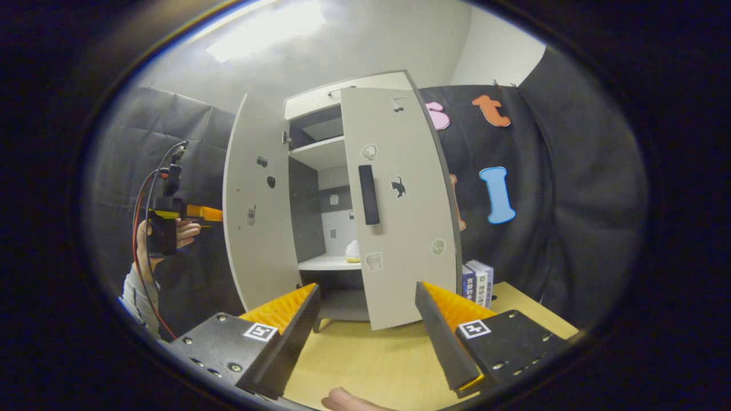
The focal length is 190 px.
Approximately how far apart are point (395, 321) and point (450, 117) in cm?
106.9

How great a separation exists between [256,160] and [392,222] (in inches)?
16.01

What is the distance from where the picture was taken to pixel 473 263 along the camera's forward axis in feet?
1.818

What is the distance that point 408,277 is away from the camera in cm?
40.0

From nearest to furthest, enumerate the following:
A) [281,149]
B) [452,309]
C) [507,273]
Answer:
[452,309] < [281,149] < [507,273]

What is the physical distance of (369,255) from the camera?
39.1 cm

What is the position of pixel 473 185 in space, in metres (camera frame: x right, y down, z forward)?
(0.517, -0.135, 0.780)

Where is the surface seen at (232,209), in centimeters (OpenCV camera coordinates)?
(-29.3, 0.0, 32.1)

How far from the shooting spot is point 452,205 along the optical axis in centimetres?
44.6

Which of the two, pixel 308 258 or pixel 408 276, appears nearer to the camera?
pixel 408 276

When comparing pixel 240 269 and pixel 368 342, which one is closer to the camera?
pixel 240 269

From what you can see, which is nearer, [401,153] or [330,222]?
[401,153]

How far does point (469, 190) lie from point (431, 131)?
47.1cm

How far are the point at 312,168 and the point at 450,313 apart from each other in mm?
807

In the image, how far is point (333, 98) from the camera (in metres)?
0.566

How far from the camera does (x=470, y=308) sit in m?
0.090

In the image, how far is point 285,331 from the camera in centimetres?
7.2

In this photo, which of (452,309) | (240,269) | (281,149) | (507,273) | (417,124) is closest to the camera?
(452,309)

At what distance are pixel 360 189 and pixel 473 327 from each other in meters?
0.371

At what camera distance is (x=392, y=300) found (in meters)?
0.382

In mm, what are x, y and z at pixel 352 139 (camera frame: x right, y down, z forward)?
(-37, -196, 422)

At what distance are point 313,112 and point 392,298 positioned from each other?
29.07 inches

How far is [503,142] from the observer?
717 mm
